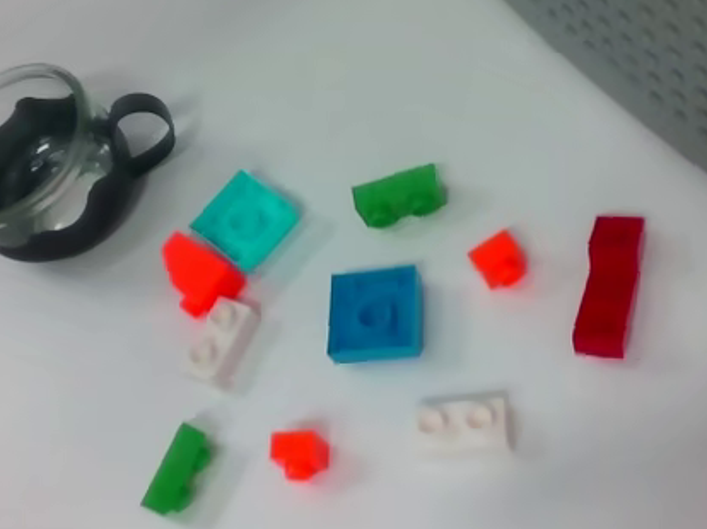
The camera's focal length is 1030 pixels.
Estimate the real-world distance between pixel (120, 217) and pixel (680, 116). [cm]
23.1 centimeters.
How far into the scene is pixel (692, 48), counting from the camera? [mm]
289 millimeters.
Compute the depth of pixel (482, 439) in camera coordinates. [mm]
334 millimeters.
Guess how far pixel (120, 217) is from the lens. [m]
0.437 meters.
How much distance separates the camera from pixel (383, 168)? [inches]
15.8 inches.
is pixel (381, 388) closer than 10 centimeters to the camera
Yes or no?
No.
